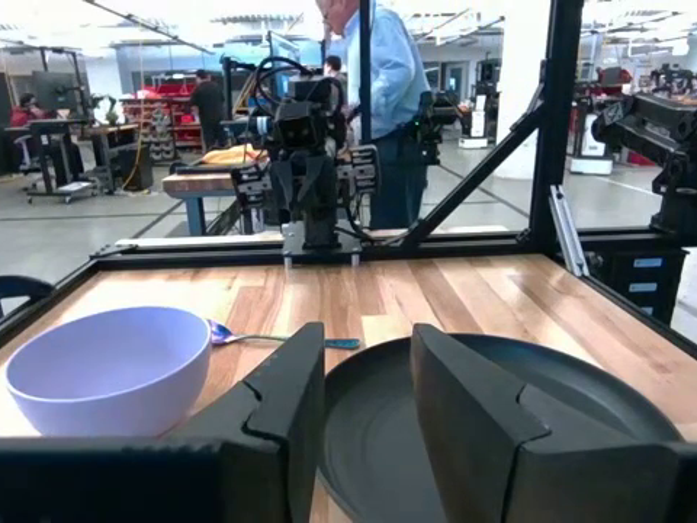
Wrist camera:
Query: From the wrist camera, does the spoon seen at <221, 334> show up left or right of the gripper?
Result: Left
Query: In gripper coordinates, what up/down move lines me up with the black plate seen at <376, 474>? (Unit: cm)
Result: Down 19.6 cm
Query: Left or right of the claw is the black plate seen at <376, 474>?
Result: Right
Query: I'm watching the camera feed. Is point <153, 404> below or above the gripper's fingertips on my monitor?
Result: Below
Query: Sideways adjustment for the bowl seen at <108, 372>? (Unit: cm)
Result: Left 21.1 cm
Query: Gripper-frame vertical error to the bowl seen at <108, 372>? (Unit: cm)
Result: Down 17.6 cm
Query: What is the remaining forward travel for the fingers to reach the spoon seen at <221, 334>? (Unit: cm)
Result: Roughly 37.8 cm
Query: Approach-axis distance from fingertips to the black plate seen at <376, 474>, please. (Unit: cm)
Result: Roughly 16.4 cm
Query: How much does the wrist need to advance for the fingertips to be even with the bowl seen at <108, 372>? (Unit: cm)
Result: Roughly 26.2 cm
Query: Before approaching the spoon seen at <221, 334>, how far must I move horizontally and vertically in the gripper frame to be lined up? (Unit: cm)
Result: Left 13.8 cm / down 20.1 cm
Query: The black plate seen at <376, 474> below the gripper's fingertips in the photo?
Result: Yes
